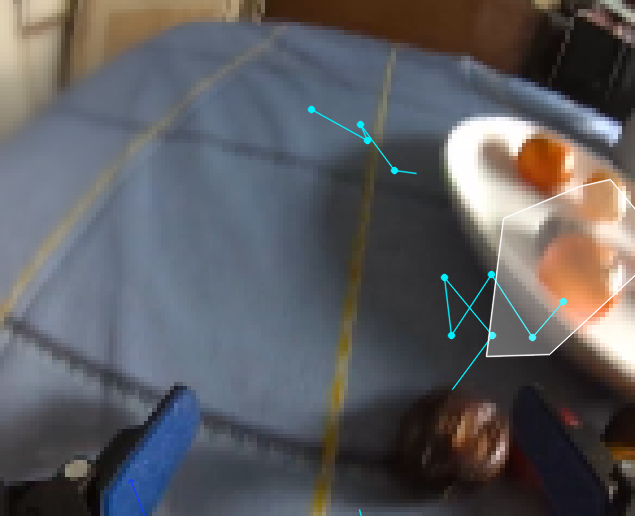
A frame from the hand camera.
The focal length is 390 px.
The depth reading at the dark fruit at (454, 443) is 0.109 m.
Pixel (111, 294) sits 0.154 m from the camera.
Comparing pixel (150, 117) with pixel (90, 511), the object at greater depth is pixel (150, 117).
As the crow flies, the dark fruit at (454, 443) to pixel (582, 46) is 1.203 m.
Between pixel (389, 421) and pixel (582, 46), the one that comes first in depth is pixel (389, 421).
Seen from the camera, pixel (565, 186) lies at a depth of 0.249 m.
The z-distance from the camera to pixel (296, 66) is 0.372 m.
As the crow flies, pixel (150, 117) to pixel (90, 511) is 0.270 m.
